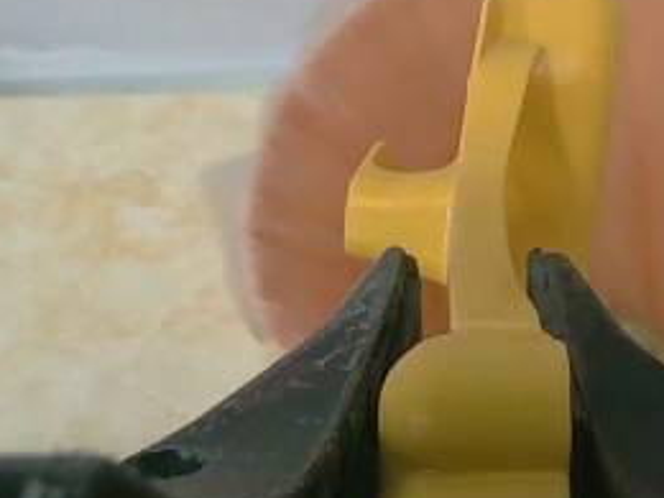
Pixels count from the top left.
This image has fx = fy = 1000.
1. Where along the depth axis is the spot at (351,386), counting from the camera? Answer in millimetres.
The camera is 95 millimetres from the spot at (351,386).
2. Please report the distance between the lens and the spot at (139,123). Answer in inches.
Looks like 29.7 inches.
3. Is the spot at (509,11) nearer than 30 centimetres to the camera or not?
yes
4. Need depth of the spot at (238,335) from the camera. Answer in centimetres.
It's about 65.4 centimetres away.
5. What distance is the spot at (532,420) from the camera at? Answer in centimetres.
Maybe 8.6 centimetres.
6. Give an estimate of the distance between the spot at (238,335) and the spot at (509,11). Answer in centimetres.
Straight line: 47.5 centimetres.
